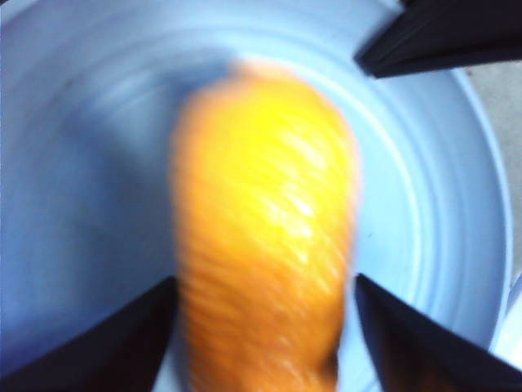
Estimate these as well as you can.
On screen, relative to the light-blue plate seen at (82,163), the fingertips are lower.
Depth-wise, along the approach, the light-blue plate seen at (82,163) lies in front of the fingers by 0.023 m.
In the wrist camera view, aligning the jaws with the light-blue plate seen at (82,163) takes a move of 0.066 m left and 0.035 m up.
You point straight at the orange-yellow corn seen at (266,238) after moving 0.001 m left and 0.022 m up.
